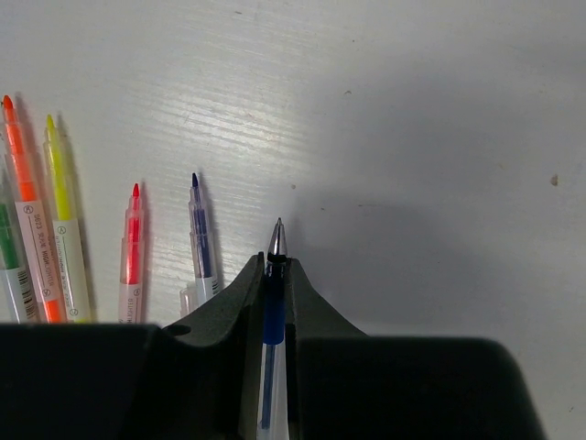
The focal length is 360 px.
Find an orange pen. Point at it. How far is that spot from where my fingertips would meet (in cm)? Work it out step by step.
Where the fingertips would meet: pixel (277, 265), depth ≈ 14.9 cm
Orange pen: pixel (29, 206), depth ≈ 16.2 cm
Ahead = object depth - fingertip depth = 16.2 - 14.9 = 1.3 cm
Right of the fingertips ≈ -11.4 cm
Down from the fingertips ≈ -2.5 cm
Straight-line distance = √(ahead² + right² + down²) = √(1.3² + (-11.4)² + (-2.5)²) = 11.7 cm
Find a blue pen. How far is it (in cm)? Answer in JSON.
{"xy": [202, 237], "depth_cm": 16.0}
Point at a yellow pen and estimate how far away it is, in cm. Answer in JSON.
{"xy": [59, 179], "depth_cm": 15.9}
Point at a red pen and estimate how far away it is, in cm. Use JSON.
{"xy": [133, 240], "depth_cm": 16.2}
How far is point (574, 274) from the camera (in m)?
0.153
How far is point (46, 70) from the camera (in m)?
0.152
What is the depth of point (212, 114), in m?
0.150
